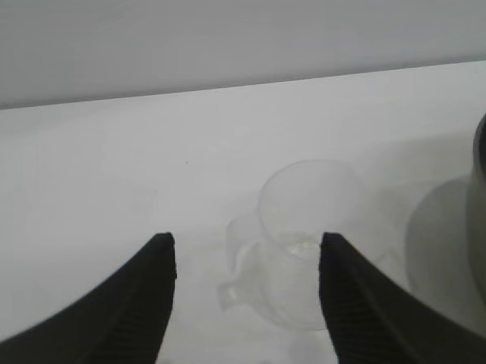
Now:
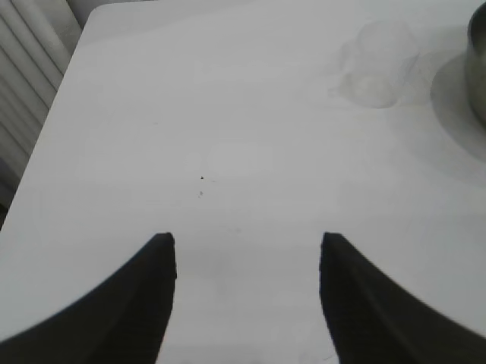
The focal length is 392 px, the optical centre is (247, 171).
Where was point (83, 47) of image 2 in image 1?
out of view
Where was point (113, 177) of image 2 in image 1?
out of view
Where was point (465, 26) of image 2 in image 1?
[428, 153]
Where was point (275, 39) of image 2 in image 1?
[129, 194]
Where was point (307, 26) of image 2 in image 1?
[185, 167]
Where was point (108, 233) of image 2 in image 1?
out of view
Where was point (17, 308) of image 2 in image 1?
out of view
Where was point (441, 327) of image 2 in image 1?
on the gripper
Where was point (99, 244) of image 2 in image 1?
out of view
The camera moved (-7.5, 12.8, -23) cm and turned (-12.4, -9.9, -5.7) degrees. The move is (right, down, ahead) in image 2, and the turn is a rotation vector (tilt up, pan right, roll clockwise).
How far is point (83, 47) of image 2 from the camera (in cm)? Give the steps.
Same point in image 1: out of view, so can't triangulate
Depth by eye ≈ 55.8 cm
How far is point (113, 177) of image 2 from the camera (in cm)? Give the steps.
Same point in image 1: out of view, so can't triangulate
Depth by eye ≈ 42.4 cm
